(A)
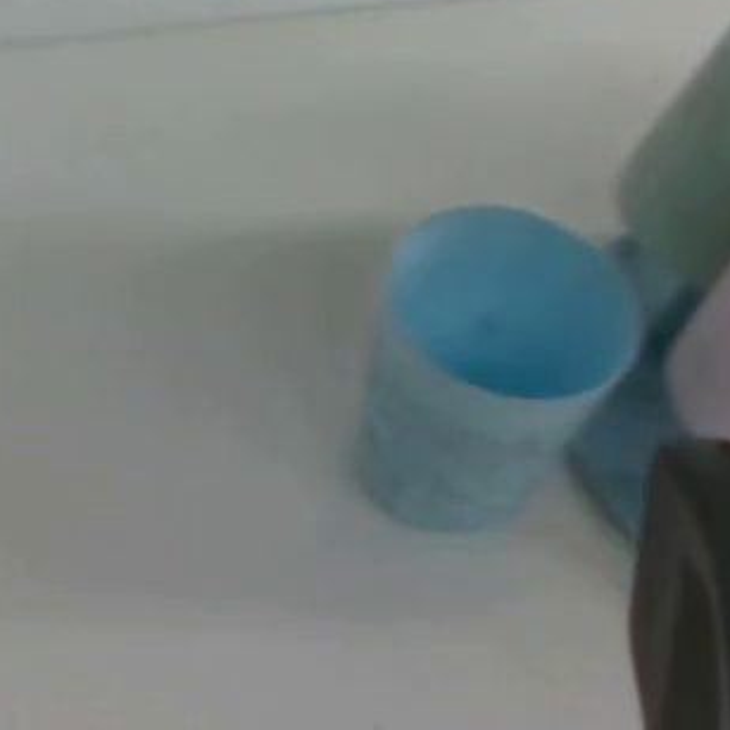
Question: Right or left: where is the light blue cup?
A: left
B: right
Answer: B

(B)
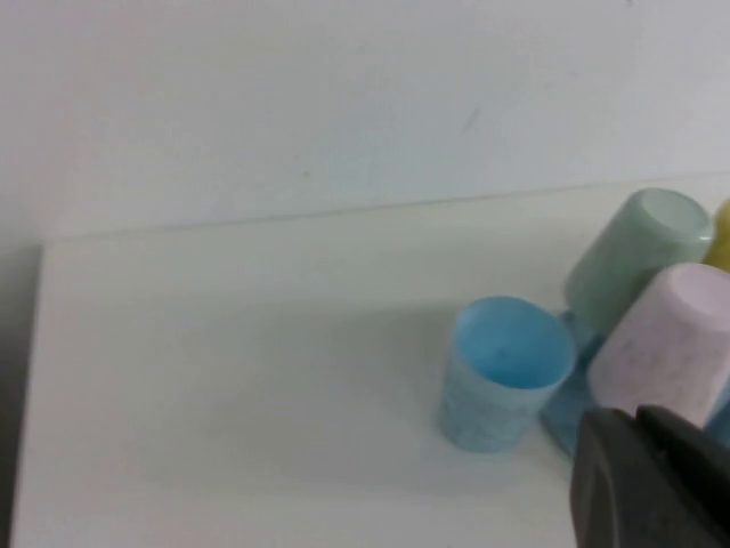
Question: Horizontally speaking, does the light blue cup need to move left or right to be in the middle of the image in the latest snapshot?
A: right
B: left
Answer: B

